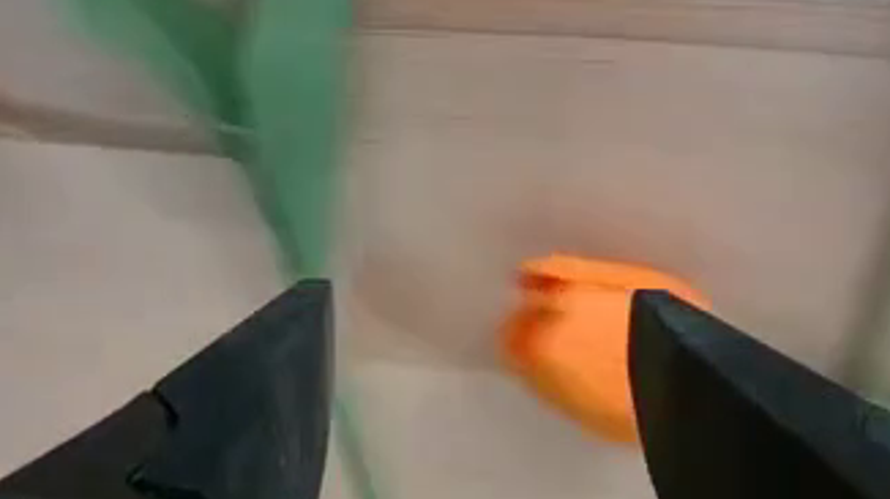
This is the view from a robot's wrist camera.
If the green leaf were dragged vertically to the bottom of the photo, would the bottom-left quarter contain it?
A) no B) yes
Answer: B
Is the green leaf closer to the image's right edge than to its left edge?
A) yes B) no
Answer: B
